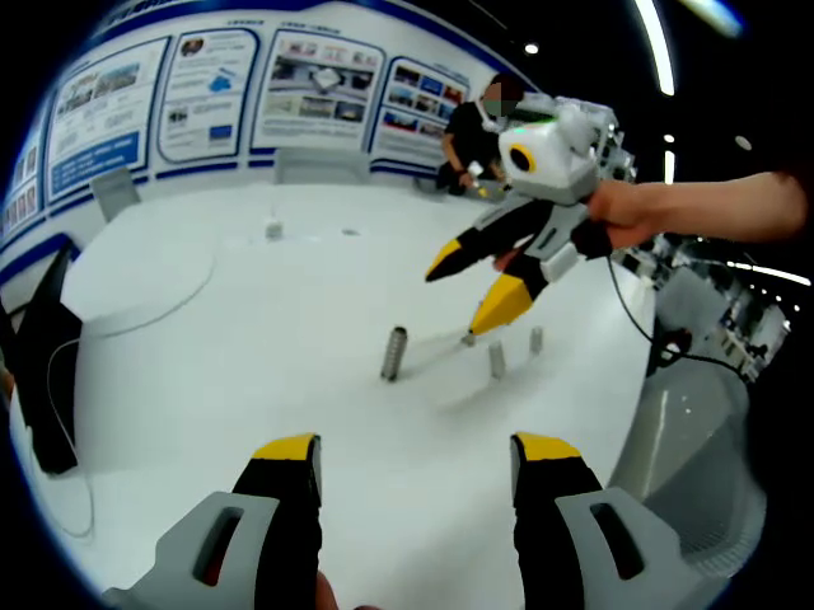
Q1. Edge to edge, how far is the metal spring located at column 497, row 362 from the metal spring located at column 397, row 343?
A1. 0.11 m.

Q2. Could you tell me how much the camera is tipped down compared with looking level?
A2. 32°.

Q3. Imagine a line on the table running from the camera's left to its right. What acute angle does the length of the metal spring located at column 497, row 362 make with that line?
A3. 81°.

